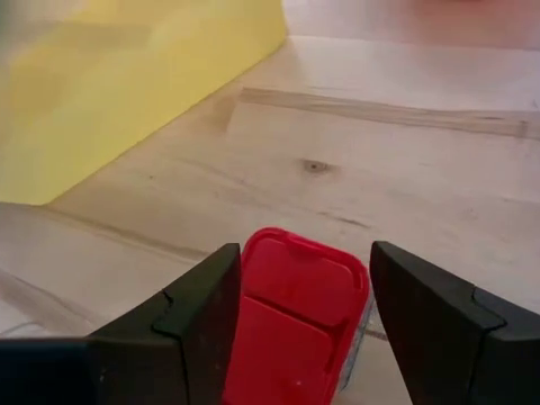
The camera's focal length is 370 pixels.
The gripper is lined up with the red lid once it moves 0.2 centimetres left and 1.9 centimetres down.
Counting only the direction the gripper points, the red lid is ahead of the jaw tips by 0.9 centimetres.
